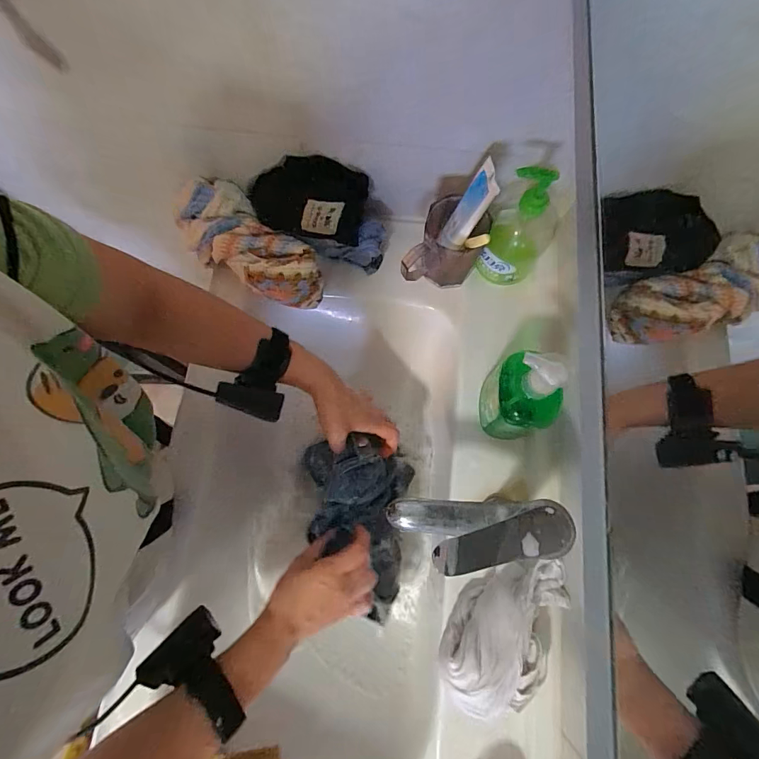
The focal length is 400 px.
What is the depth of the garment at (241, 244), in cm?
53.1
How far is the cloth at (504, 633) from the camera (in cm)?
41.3
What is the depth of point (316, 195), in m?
0.481
